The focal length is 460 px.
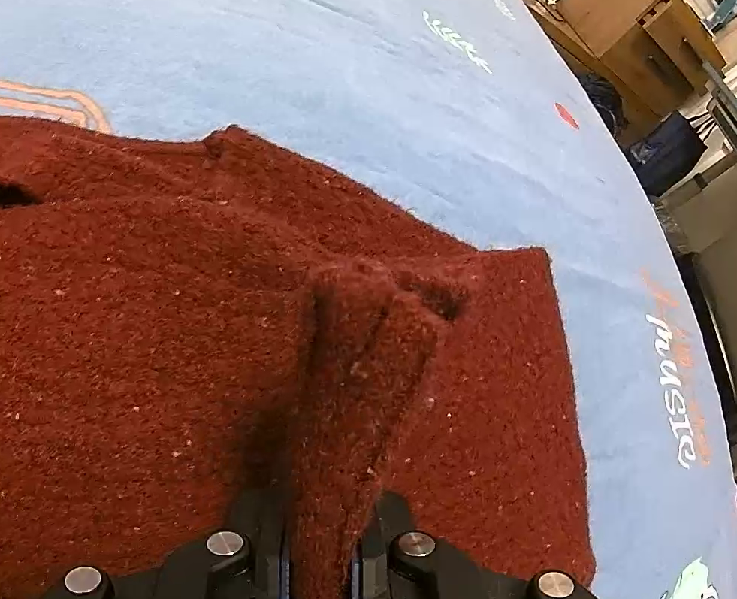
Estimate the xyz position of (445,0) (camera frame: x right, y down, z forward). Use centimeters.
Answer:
(12.9, -45.2, 59.1)

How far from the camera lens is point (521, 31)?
708 mm

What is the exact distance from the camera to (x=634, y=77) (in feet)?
4.44

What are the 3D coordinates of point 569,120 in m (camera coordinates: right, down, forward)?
(0.279, -0.245, 0.561)

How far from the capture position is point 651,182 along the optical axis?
57.28 inches

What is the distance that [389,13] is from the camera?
457 mm

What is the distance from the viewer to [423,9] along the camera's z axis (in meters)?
0.52

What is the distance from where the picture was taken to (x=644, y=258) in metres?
0.48

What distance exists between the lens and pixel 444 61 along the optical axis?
17.71 inches

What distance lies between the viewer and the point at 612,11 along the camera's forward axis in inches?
49.71

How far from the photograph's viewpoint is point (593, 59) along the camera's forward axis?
1.35 meters

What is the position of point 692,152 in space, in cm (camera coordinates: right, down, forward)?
(118.9, -54.5, 132.0)
